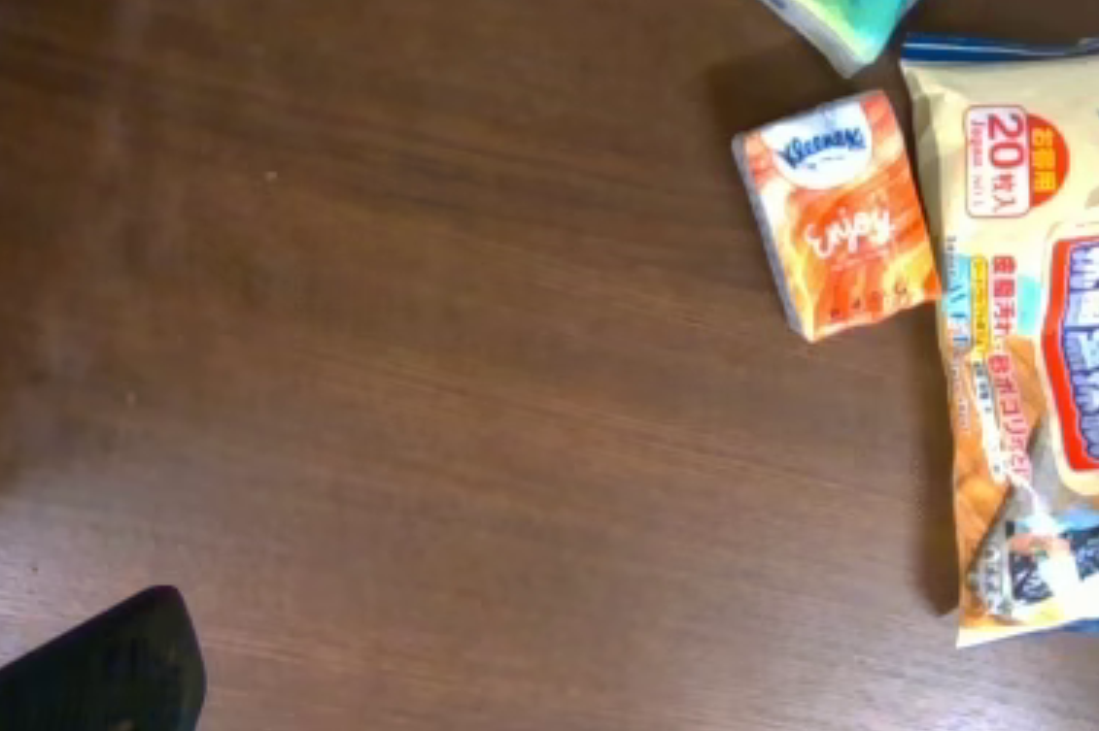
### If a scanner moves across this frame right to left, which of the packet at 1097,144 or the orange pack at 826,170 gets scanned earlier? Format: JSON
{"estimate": "the packet"}

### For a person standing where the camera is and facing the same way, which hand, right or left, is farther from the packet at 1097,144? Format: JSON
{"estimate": "left"}

